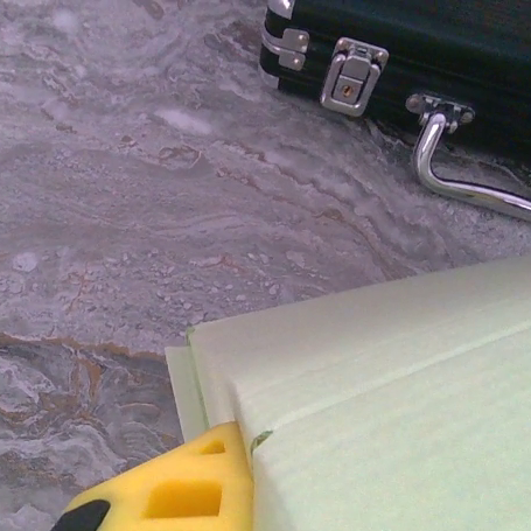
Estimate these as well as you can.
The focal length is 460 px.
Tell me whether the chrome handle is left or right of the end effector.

right

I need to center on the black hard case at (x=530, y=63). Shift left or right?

right

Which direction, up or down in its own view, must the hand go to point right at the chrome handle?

up

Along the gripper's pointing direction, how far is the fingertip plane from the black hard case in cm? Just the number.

17.0

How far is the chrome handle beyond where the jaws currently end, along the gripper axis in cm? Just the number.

18.0

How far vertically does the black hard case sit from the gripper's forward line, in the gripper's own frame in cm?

7.2 up

